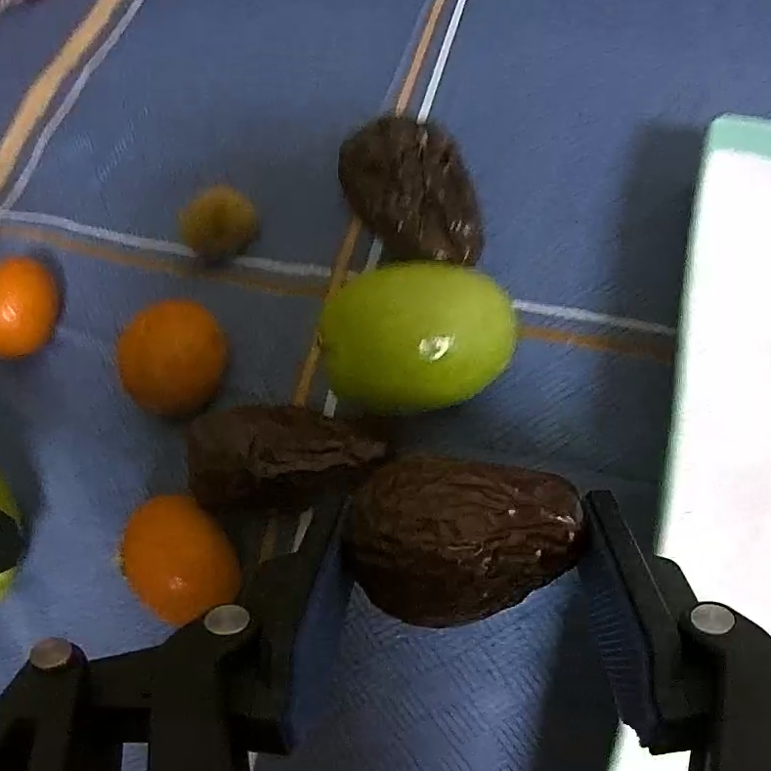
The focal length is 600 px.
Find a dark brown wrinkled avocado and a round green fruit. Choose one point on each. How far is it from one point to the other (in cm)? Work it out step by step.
Dark brown wrinkled avocado: pixel (445, 543), depth ≈ 9.7 cm
Round green fruit: pixel (412, 336), depth ≈ 14.3 cm
Gap across the image ≈ 3.7 cm
Depth gap = 14.3 - 9.7 = 4.6 cm
Straight-line distance = √(gap across the image² + depth gap²) = √(3.7² + 4.6²) = 5.9 cm
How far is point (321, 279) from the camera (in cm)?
18.8
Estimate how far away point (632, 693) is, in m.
0.07
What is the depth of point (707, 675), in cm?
6.8
